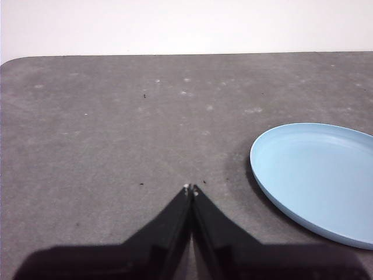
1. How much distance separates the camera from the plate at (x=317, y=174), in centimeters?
31.9 centimeters
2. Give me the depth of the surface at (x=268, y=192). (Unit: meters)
0.267 meters
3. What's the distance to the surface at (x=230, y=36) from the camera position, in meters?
0.750 meters
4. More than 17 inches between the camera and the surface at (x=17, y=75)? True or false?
True
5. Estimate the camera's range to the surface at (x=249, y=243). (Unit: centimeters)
7.7 centimeters
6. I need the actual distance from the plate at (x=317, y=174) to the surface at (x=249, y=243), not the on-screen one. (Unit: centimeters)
27.7 centimeters
